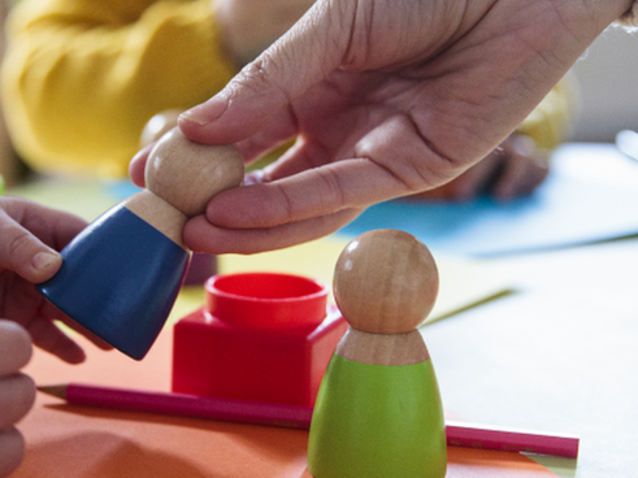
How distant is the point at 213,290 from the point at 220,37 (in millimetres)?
645

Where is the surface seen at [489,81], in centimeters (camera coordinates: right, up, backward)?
(10, 9, -55)

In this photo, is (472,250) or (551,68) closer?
(551,68)

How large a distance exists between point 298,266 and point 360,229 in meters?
0.15

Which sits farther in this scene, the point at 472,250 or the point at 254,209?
the point at 472,250

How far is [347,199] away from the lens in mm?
536

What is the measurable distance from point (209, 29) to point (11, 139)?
878 millimetres

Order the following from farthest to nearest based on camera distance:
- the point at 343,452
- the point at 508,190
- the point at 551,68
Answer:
1. the point at 508,190
2. the point at 551,68
3. the point at 343,452

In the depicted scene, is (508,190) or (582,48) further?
(508,190)

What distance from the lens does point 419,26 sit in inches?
21.1

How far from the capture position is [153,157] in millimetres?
480

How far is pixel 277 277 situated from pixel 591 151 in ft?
2.96

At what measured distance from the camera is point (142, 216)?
46 centimetres

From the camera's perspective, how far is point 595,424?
518 mm

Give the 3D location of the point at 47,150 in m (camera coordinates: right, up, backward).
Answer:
(-0.36, 0.12, -1.25)

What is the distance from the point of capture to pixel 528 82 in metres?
0.56

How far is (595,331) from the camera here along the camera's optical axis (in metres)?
0.66

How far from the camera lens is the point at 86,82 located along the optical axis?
1157 millimetres

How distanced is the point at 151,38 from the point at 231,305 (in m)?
0.66

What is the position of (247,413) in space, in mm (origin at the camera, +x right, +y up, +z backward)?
(-37, -89, -494)

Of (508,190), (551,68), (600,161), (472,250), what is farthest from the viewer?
(600,161)

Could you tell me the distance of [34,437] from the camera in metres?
0.47

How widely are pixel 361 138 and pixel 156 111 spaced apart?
1.92ft
